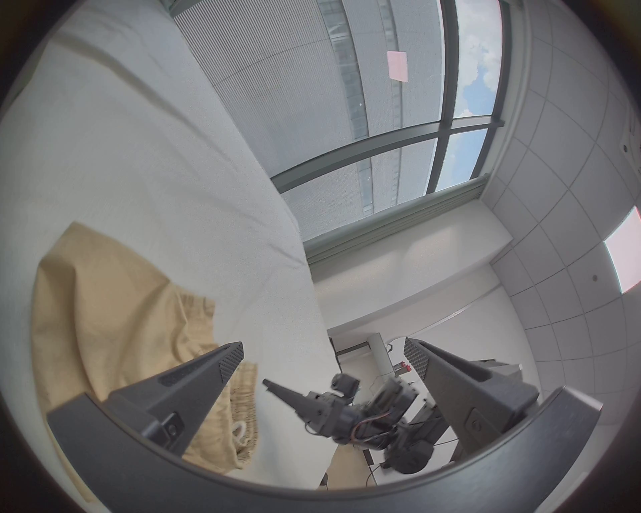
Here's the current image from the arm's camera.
Depth reading at point (406, 317)?
=> 2.232 m
Let me know the depth of point (268, 145).
=> 1.045 m
What's the camera depth reading for point (326, 114)?
=> 0.962 m
how much farther is point (281, 244) compared to point (227, 293)
=> 0.494 m
Give an estimate of the distance between point (326, 114) and point (357, 231).
=> 1.125 m
How far into the scene is point (357, 231), counting from the camera?
=> 1.775 m
